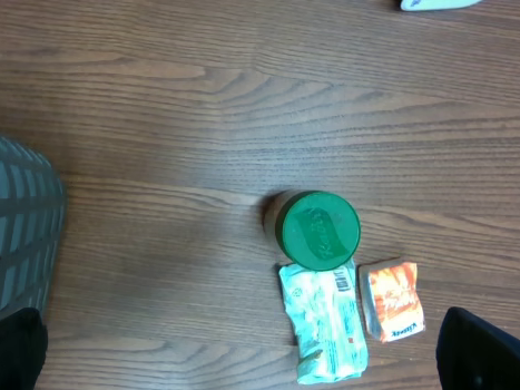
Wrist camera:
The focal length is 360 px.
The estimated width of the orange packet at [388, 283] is 0.05 m.
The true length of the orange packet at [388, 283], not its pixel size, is 0.08 m.
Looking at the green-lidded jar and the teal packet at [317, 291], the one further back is the teal packet.
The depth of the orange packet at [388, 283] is 0.36 m.
